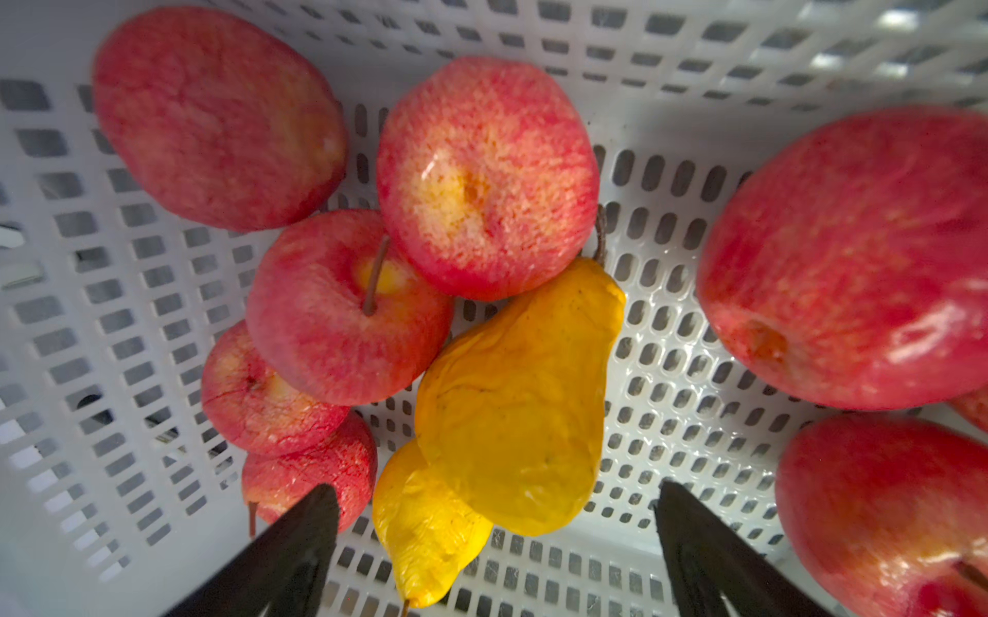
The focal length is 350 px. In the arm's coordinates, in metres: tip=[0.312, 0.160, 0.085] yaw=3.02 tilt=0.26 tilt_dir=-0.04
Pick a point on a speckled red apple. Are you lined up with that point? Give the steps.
Speckled red apple: pixel (217, 112)
Spot straight below the gripper: (493, 495)
Offset right in the picture ≈ -0.073 m
Offset up in the picture ≈ 0.086 m
Picture right, in the arm's axes = (cos(yaw), sin(yaw)) = (cos(3.02), sin(3.02)) = (-0.993, 0.121)
Picture up, in the arm's axes = (-sin(yaw), cos(yaw)) = (-0.121, -0.993)
Move = offset right * picture right + offset up * picture up = -0.073 * (-0.993, 0.121) + 0.086 * (-0.121, -0.993) = (0.062, -0.094) m
Target = tip + move = (0.312, 0.160) + (0.062, -0.094) = (0.374, 0.066) m
Distance to move = sqrt(0.062^2 + (-0.094)^2) = 0.113 m
Lined up (within 0.02 m)? 0.113 >= 0.02, so no
